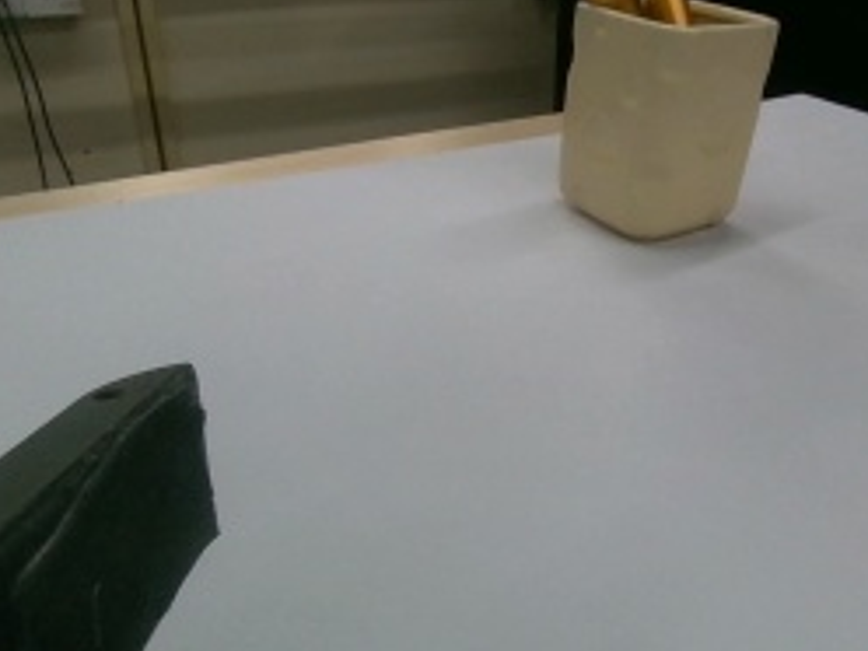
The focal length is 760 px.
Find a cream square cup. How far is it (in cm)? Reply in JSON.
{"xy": [666, 85], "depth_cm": 35.4}
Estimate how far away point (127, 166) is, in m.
1.418
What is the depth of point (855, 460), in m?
0.260
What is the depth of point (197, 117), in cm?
145.5
